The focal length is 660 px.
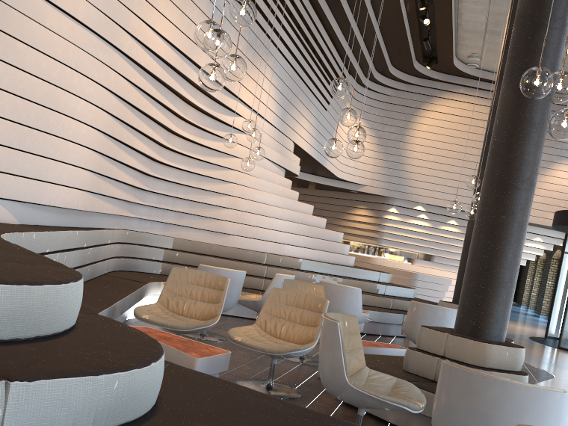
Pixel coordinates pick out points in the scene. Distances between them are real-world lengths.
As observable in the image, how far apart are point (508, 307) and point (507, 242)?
476mm

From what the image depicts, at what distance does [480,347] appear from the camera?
14.7 ft

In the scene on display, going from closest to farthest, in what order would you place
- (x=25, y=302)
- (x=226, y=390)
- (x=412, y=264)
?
1. (x=25, y=302)
2. (x=226, y=390)
3. (x=412, y=264)

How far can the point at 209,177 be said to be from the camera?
924 cm

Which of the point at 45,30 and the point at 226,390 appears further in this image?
the point at 45,30

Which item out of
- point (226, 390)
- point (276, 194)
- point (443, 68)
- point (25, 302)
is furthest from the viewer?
point (443, 68)

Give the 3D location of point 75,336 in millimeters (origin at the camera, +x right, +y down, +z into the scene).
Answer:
(-670, 397, 2092)

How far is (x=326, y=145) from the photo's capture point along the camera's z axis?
18.6 feet

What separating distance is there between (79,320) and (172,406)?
519 mm

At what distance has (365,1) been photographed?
1217cm

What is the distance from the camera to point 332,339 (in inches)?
148

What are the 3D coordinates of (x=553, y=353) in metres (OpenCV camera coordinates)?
(4.90, 2.55, 11.80)

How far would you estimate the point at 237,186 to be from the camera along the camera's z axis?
9.40 m

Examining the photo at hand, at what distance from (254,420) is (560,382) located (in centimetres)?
723

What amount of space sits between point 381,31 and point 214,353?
11.2m

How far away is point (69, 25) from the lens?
512 centimetres

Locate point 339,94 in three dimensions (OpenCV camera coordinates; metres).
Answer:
(0.45, -0.96, 5.46)

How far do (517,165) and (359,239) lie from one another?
1341 cm

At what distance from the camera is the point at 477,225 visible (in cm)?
486

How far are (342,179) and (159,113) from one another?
32.7 ft

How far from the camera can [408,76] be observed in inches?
662

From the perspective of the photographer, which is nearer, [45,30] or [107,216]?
[45,30]

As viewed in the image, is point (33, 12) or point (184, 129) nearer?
point (33, 12)
